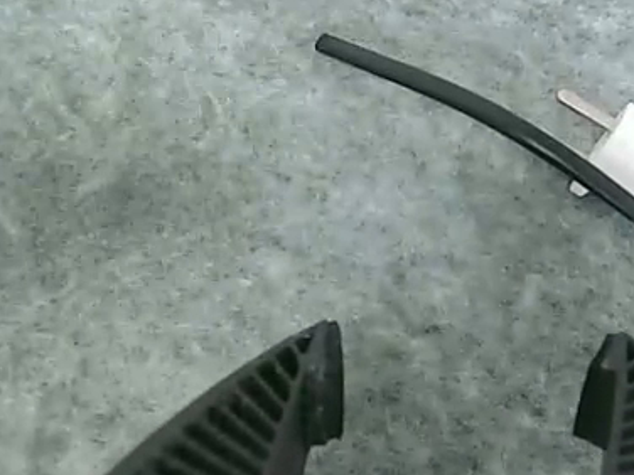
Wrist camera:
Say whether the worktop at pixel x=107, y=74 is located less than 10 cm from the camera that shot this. No
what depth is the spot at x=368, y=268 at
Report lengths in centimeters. 17.6 cm
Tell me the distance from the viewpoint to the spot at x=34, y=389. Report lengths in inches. 6.4 in
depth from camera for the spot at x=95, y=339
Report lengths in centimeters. 16.8 cm
